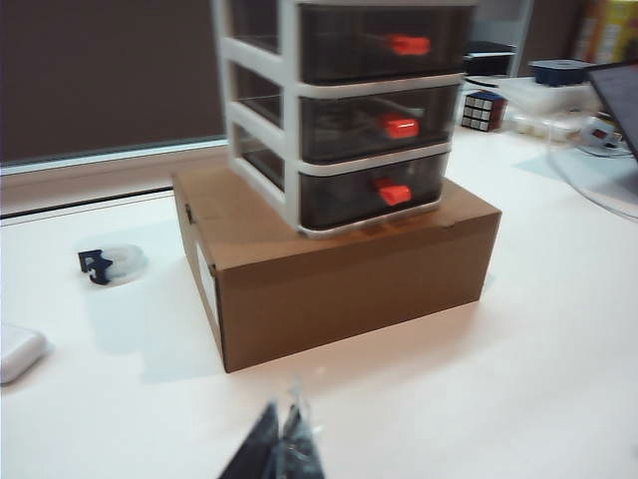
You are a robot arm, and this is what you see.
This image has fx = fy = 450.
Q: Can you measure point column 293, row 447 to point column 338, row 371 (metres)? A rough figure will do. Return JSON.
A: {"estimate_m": 0.26}
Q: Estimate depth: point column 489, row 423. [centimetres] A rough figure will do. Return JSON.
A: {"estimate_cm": 30}
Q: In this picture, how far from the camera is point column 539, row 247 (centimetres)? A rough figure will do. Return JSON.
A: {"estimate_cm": 51}
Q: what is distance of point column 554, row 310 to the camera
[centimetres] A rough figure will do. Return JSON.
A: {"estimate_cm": 41}
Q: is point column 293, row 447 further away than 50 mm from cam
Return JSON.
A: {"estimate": true}
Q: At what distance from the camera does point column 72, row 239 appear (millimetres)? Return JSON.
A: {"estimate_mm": 479}
